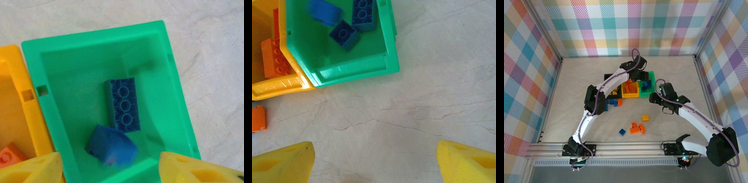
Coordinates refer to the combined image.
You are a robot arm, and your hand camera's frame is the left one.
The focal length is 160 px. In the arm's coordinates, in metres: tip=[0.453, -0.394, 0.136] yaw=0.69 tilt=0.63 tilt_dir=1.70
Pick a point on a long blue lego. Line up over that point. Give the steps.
Long blue lego: at (123, 103)
Spot straight below the gripper: (78, 135)
Error right in the image ≈ 0.048 m
Error up in the image ≈ 0.037 m
Image right, in the arm's axes = (cos(yaw), sin(yaw)) = (cos(0.69), sin(0.69)) = (0.771, 0.637)
Image up, in the arm's axes = (-sin(yaw), cos(yaw)) = (-0.637, 0.771)
Move = error right × image right + error up × image up = 0.048 × (0.771, 0.637) + 0.037 × (-0.637, 0.771) = (0.013, 0.059) m
New position = tip + move = (0.453, -0.394) + (0.013, 0.059) = (0.466, -0.335) m
Distance to move = √(0.013² + 0.059²) = 0.060 m
Lined up before moving (within 0.02 m)? 0.060 ≥ 0.02, so no
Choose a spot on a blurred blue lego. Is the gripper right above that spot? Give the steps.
Blurred blue lego: at (111, 146)
Spot straight below the gripper: (78, 135)
Error right in the image ≈ 0.026 m
Error up in the image ≈ -0.007 m
Image right, in the arm's axes = (cos(yaw), sin(yaw)) = (cos(0.69), sin(0.69)) = (0.771, 0.637)
Image up, in the arm's axes = (-sin(yaw), cos(yaw)) = (-0.637, 0.771)
Move = error right × image right + error up × image up = 0.026 × (0.771, 0.637) + (-0.007) × (-0.637, 0.771) = (0.025, 0.011) m
New position = tip + move = (0.453, -0.394) + (0.025, 0.011) = (0.478, -0.383) m
Distance to move = √(0.025² + 0.011²) = 0.027 m
Lined up (within 0.02 m)? 0.027 ≥ 0.02, so no
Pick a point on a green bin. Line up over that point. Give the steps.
Green bin: at (91, 34)
Spot straight below the gripper: (78, 135)
Error right in the image ≈ -0.004 m
Error up in the image ≈ 0.086 m
Image right, in the arm's axes = (cos(yaw), sin(yaw)) = (cos(0.69), sin(0.69)) = (0.771, 0.637)
Image up, in the arm's axes = (-sin(yaw), cos(yaw)) = (-0.637, 0.771)
Move = error right × image right + error up × image up = -0.004 × (0.771, 0.637) + 0.086 × (-0.637, 0.771) = (-0.058, 0.064) m
New position = tip + move = (0.453, -0.394) + (-0.058, 0.064) = (0.395, -0.330) m
Distance to move = √((-0.058)² + 0.064²) = 0.086 m
Lined up before moving (within 0.02 m)? 0.086 ≥ 0.02, so no
